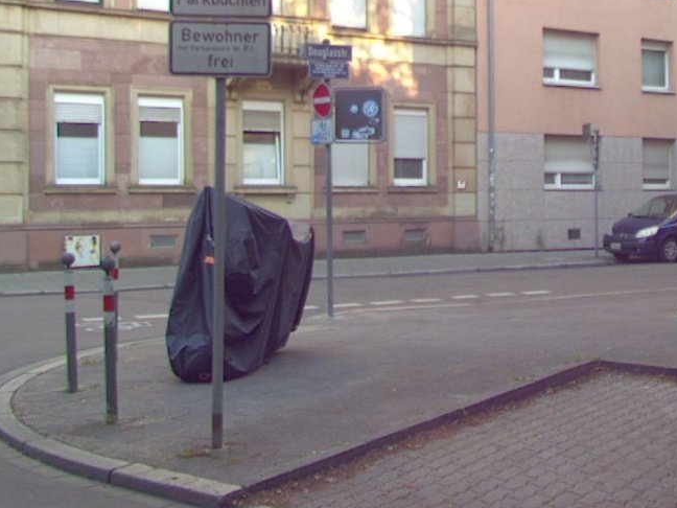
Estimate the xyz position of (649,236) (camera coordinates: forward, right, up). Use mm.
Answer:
(23825, 7298, 381)

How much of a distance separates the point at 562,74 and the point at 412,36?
5.01 metres

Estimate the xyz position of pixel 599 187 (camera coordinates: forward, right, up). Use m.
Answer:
(25.27, 6.48, 1.58)

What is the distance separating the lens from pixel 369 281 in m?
20.3

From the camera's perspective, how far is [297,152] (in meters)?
23.4

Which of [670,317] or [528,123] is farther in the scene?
[528,123]

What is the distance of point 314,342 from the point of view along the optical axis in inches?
429

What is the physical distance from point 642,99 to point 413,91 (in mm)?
7427

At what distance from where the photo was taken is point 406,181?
25275 millimetres

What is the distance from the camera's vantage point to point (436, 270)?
75.0 ft

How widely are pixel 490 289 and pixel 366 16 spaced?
9039 mm

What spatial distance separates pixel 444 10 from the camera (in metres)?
25.3

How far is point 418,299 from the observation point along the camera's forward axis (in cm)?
1660

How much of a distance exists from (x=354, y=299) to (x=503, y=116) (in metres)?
11.2

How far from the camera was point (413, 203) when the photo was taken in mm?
25087

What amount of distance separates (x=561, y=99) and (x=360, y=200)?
649 centimetres

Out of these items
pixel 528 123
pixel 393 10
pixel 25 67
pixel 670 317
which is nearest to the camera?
pixel 670 317

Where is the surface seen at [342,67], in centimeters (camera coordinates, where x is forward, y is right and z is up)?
(1274, 7, 223)

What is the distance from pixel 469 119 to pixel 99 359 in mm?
16871

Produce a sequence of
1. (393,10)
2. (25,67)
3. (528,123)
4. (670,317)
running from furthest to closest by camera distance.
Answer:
(528,123)
(393,10)
(25,67)
(670,317)

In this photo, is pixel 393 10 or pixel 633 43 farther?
pixel 633 43

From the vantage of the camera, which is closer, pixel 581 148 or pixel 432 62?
pixel 432 62

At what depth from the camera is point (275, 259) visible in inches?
351
